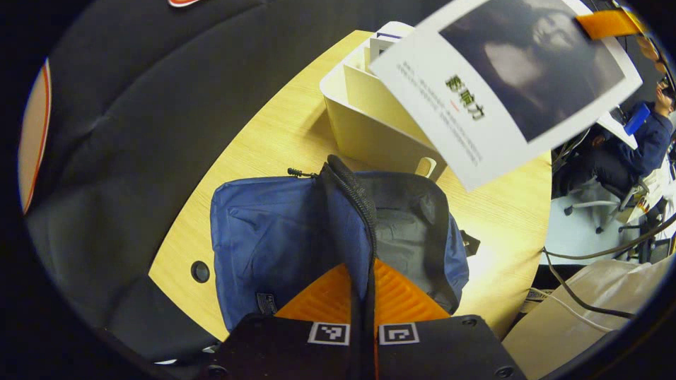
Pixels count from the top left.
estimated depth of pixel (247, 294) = 31 centimeters
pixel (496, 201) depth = 39 centimeters
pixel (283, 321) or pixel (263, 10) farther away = pixel (263, 10)
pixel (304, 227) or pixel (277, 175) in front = pixel (304, 227)
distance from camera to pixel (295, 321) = 7 centimeters
